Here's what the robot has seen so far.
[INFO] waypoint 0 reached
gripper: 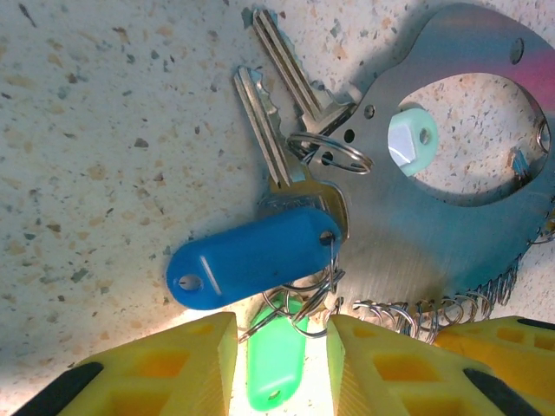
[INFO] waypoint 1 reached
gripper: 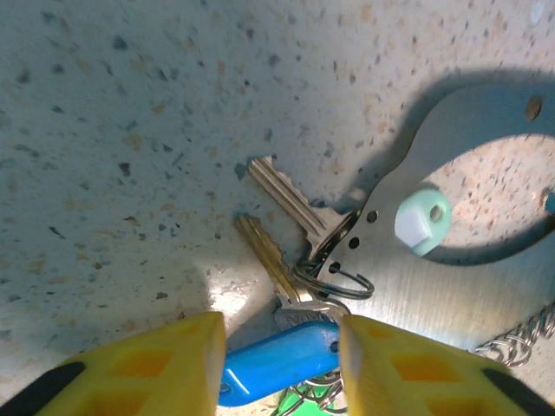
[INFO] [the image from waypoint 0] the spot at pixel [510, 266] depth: 0.188 metres
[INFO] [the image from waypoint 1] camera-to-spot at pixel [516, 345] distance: 0.187 metres
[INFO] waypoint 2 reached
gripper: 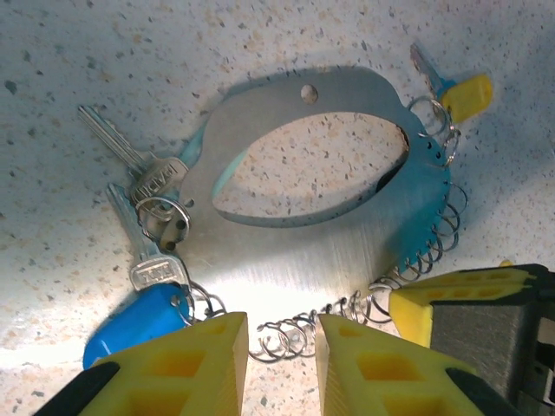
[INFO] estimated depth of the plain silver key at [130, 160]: 0.133 metres
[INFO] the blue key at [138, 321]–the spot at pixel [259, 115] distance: 0.103 metres
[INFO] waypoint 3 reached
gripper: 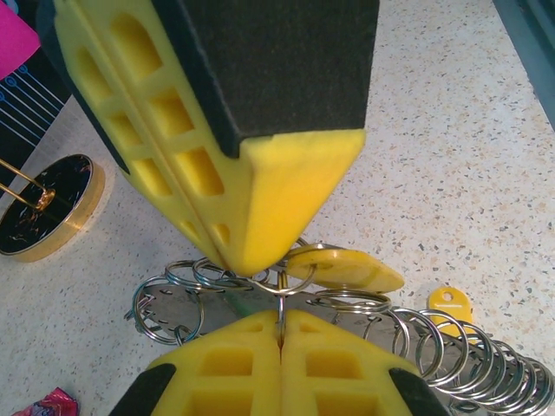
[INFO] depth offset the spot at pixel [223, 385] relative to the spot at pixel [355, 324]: -0.065 metres
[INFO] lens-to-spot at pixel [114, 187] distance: 0.417 metres
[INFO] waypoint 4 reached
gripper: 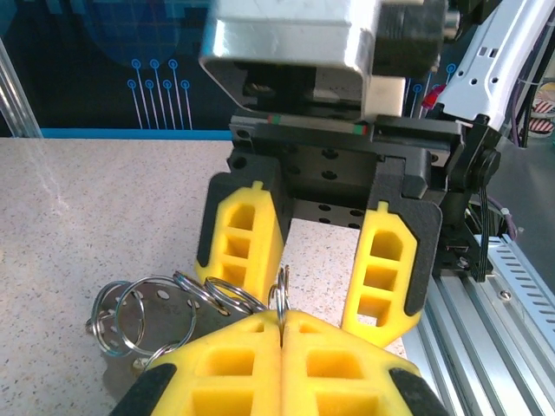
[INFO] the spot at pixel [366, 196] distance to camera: 0.154 metres
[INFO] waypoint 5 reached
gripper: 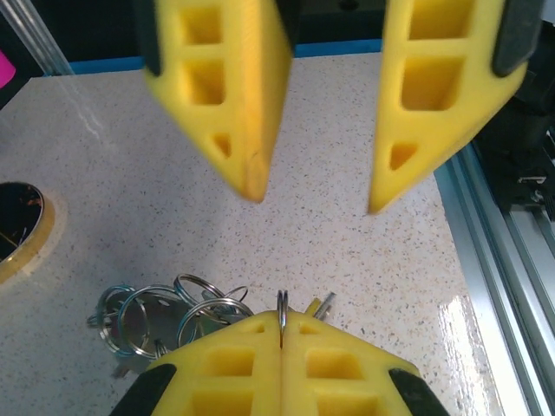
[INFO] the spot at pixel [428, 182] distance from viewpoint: 0.385 metres
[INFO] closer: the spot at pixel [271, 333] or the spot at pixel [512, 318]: the spot at pixel [271, 333]
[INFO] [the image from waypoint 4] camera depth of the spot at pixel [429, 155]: 0.126 metres
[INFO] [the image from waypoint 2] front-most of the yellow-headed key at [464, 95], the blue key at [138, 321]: the blue key
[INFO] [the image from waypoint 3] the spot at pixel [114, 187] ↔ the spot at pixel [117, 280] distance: 0.141 metres
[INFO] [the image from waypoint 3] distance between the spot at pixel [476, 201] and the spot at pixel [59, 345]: 0.370 metres
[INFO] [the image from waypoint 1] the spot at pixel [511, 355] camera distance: 0.184 metres
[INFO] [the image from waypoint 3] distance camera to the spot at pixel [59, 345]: 0.308 metres
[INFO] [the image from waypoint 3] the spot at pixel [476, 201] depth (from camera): 0.229 metres
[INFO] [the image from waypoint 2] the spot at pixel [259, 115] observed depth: 0.155 metres
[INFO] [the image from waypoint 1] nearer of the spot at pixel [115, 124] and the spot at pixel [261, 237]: the spot at pixel [115, 124]
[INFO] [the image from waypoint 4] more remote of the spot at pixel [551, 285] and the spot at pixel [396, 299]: the spot at pixel [551, 285]
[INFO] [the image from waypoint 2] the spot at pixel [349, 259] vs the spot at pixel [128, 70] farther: the spot at pixel [349, 259]
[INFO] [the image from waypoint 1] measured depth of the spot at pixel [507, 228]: 0.148 metres
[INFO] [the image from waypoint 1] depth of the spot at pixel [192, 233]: 0.089 metres
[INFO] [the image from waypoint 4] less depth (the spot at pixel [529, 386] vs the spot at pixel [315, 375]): the spot at pixel [315, 375]
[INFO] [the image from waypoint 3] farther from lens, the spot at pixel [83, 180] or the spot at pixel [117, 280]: the spot at pixel [83, 180]
